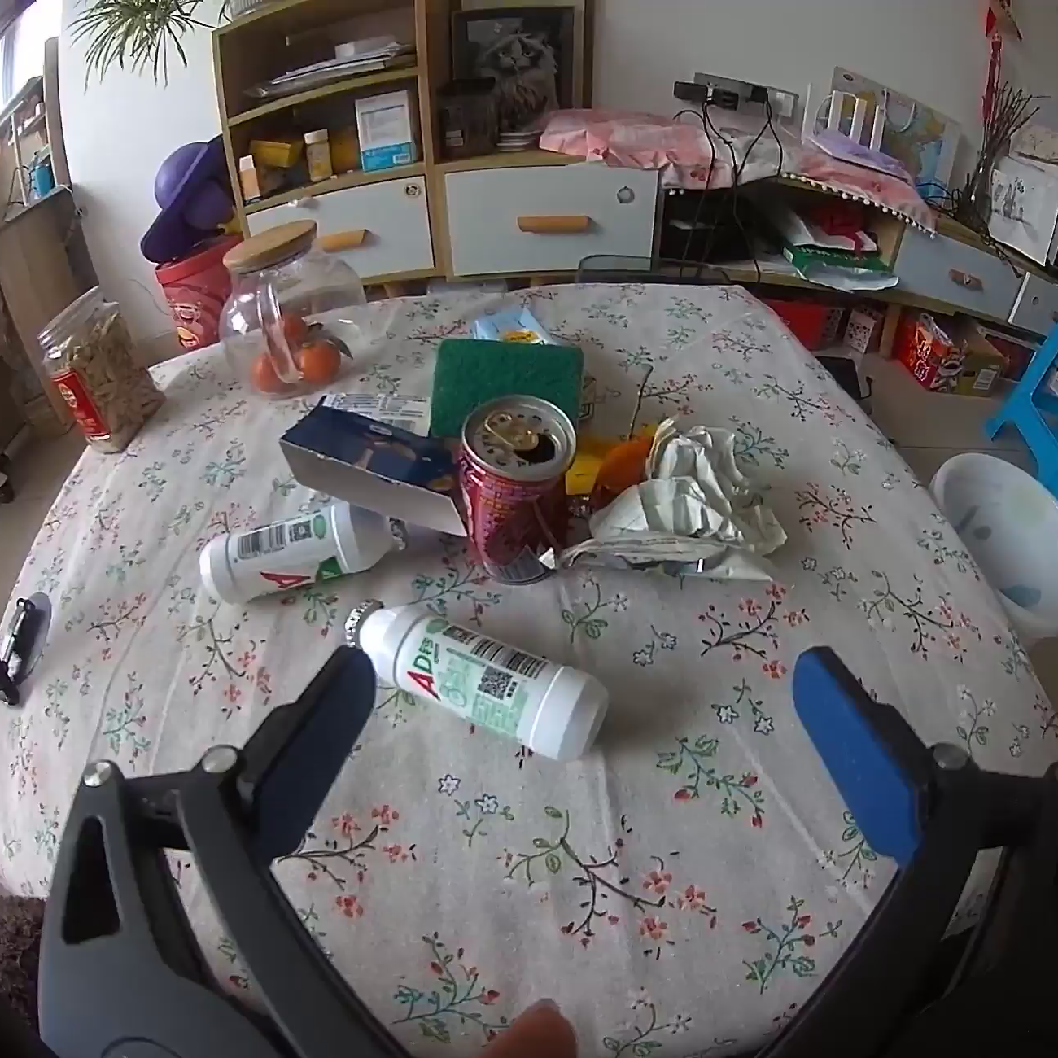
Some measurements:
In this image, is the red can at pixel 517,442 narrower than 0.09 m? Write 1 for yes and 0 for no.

1

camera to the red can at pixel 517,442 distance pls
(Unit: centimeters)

~20.7 cm

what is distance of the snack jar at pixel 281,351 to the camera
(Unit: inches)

~11.2 in

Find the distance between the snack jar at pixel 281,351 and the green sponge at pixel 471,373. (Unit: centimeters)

~14.5 cm

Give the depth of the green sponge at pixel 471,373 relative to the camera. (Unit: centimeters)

~27.4 cm

